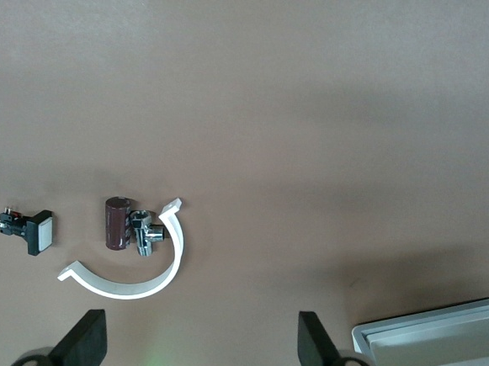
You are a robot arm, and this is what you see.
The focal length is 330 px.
The approach depth from the fingertips to the brown cylinder at x=117, y=222 is about 229 mm.
The horizontal offset in the image from the tool tip to the brown cylinder at x=117, y=222 is 116 mm left.
Of the white curved strip at x=131, y=287 and the small metal fitting at x=146, y=231, the fingers are closer to the small metal fitting.
